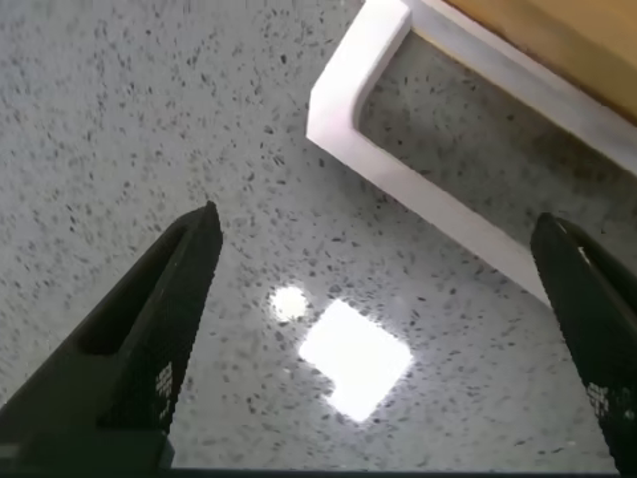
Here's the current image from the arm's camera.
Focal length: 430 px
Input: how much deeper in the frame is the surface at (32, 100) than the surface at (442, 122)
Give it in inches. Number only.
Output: 1.7
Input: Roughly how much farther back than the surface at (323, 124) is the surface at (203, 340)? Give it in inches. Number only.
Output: 2.7
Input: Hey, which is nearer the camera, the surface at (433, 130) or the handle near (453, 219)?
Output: handle near (453, 219)
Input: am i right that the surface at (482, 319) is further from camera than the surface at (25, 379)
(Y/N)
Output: N
